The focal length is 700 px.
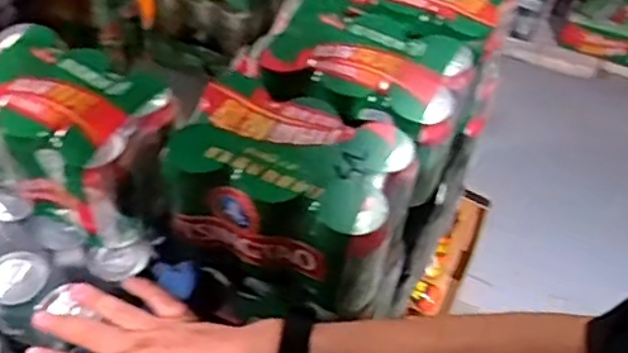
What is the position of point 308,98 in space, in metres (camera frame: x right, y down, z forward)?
(-0.005, -0.068, 0.611)

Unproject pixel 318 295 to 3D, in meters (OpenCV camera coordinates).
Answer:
(0.004, 0.100, 0.588)

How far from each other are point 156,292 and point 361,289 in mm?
172

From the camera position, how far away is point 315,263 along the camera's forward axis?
0.56 m

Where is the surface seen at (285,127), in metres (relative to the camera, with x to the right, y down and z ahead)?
(-0.024, -0.041, 0.590)

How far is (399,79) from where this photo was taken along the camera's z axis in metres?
0.64

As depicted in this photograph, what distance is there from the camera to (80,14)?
1.25 metres

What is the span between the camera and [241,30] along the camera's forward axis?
4.097ft

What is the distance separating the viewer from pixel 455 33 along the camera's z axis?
690 mm

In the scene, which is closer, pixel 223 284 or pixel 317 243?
pixel 317 243

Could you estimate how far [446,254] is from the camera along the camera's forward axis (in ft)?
5.70

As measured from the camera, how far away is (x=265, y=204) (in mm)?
539

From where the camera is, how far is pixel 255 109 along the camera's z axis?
23.59 inches

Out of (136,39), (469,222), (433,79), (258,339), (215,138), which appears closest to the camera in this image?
(258,339)

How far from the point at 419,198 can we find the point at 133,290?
27.8 cm

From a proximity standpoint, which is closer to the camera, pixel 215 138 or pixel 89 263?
pixel 215 138

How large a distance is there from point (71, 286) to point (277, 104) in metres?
0.25

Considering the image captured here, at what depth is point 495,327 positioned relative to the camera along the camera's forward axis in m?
0.49

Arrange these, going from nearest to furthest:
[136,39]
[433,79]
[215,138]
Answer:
[215,138], [433,79], [136,39]

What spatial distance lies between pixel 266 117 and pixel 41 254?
0.839 ft

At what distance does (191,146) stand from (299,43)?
0.16 m

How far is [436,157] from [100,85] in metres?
0.31

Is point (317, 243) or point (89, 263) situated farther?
point (89, 263)
